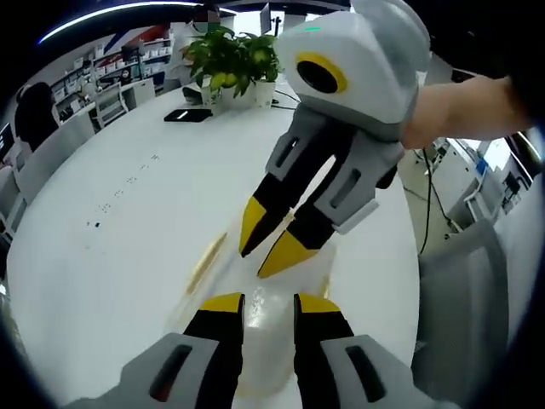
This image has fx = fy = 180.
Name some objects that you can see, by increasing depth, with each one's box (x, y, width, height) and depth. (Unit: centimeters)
- black smartphone: [164, 108, 48, 15]; 49.3 cm
- white plant pot: [221, 81, 54, 28]; 50.6 cm
- white plant pot: [201, 86, 20, 22]; 54.4 cm

